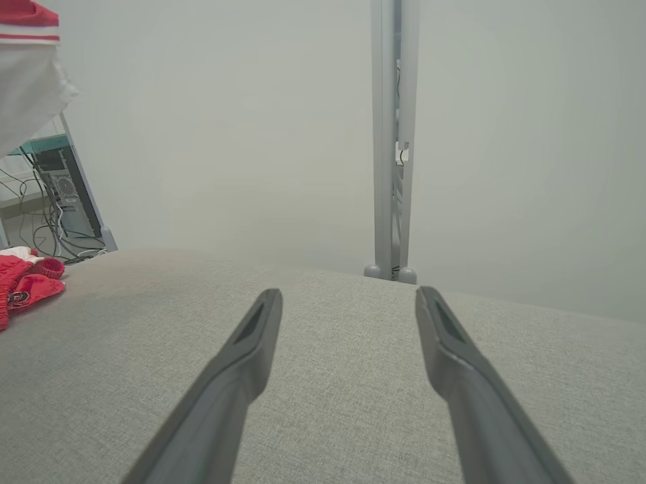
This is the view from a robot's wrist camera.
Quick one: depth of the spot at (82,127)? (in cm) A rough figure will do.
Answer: It's 96 cm away.
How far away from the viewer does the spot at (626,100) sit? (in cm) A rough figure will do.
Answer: The depth is 42 cm.
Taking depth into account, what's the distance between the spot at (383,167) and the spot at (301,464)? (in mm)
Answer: Looks like 520 mm.
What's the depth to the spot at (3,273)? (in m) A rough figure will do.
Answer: Its depth is about 0.43 m.
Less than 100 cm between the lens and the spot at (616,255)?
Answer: Yes.
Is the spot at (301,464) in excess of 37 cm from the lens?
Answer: No.
